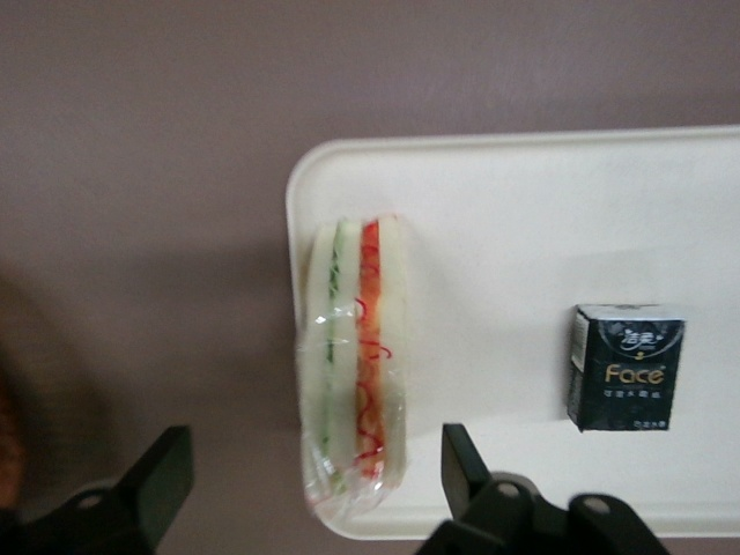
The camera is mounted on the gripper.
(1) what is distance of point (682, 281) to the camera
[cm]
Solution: 26.9
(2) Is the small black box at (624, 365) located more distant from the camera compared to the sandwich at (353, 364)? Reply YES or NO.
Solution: YES
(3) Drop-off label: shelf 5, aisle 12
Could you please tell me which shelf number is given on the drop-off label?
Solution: The drop-off label gives shelf 5.
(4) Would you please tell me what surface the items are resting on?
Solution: They are resting on a white tray with rounded corners.
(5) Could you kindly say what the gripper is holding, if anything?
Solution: Nothing at the moment
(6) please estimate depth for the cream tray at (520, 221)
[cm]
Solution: 26.3
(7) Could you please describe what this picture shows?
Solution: A wrapped sandwich and a small black packet marked "Face" lie on a white tray, with dark gripper jaws visible at the bottom edge.
